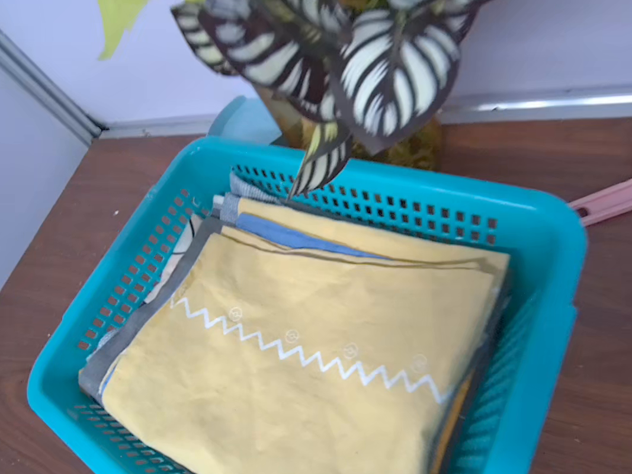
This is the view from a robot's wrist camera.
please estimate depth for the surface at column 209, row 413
About 26.2 cm
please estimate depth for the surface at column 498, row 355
About 27.7 cm
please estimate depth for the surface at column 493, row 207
About 25.8 cm
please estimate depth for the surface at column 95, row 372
About 29.0 cm
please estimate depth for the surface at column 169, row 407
About 26.8 cm
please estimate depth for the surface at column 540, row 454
About 25.8 cm
